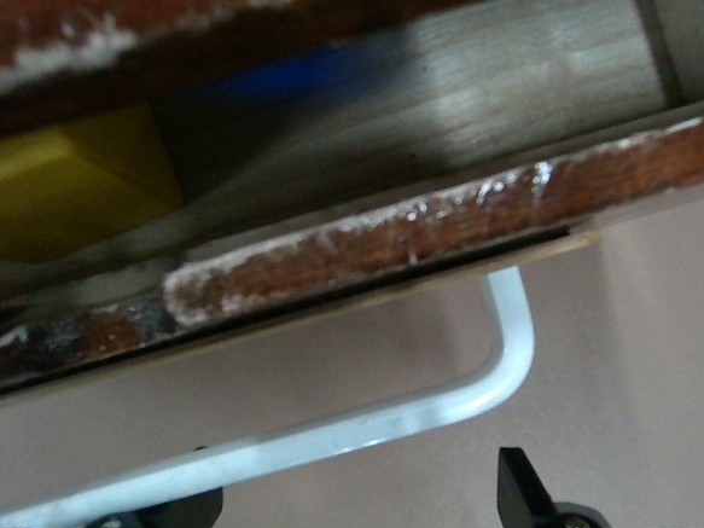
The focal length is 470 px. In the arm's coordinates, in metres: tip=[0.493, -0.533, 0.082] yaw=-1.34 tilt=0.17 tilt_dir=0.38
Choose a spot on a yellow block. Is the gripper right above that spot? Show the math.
Yellow block: pixel (85, 180)
Going straight down, the gripper lands at: (376, 421)
Offset right in the picture ≈ -0.086 m
Offset up in the picture ≈ 0.099 m
Picture right, in the arm's axes = (cos(yaw), sin(yaw)) = (cos(-1.34), sin(-1.34)) = (0.229, -0.973)
Picture up, in the arm's axes = (-sin(yaw), cos(yaw)) = (0.973, 0.229)
Move = offset right × picture right + offset up × picture up = -0.086 × (0.229, -0.973) + 0.099 × (0.973, 0.229) = (0.077, 0.106) m
Target = tip + move = (0.493, -0.533) + (0.077, 0.106) = (0.570, -0.427) m
Length of the move = √(0.077² + 0.106²) = 0.131 m
Lined up (within 0.02 m)? 0.131 ≥ 0.02, so no
